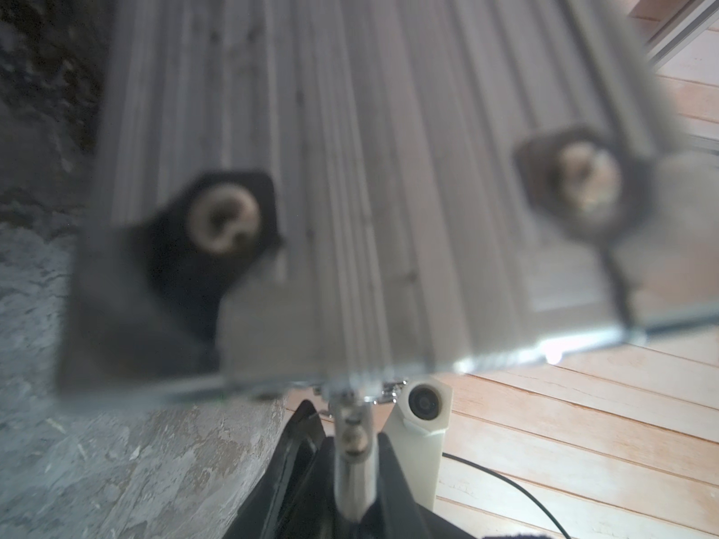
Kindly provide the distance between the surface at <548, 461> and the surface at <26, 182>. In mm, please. 698 mm
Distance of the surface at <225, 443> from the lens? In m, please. 0.257 m
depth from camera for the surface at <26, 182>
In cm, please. 8.2 cm
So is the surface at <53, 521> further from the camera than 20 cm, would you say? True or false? false
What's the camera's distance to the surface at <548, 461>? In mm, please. 524 mm
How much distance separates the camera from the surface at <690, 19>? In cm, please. 33.7 cm
